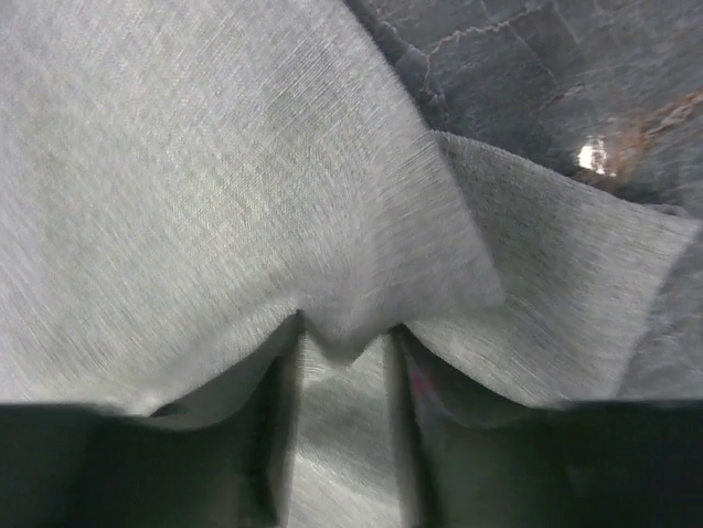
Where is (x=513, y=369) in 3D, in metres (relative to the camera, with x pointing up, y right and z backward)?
(-0.035, 0.054, -0.142)

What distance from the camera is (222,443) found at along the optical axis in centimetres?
6.9

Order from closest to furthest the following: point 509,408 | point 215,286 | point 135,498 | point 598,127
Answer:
point 135,498, point 509,408, point 598,127, point 215,286

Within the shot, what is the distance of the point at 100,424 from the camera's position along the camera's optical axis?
4.1 centimetres

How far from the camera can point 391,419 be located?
0.567 feet

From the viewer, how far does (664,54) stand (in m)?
0.106

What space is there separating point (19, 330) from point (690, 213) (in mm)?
340

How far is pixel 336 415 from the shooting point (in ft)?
0.627

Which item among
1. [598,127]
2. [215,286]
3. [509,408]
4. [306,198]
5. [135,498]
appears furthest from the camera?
[215,286]

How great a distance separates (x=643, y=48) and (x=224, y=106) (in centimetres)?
12.8

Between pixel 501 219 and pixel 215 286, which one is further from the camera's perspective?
pixel 215 286

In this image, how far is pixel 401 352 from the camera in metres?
0.139

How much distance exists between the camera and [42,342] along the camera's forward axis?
0.262 metres

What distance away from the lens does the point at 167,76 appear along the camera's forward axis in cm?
15.9

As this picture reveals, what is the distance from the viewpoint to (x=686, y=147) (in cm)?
11.1

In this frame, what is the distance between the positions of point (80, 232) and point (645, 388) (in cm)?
24.6

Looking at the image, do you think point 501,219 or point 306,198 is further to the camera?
point 306,198

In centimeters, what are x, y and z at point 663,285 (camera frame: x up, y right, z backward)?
(-0.6, 9.0, -12.3)

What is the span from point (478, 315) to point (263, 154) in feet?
0.307

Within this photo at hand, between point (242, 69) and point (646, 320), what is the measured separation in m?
0.152

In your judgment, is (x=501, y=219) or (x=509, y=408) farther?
(x=501, y=219)

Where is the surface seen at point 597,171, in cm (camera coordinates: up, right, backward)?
(2.6, 6.9, -12.0)

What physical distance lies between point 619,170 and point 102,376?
0.280 metres
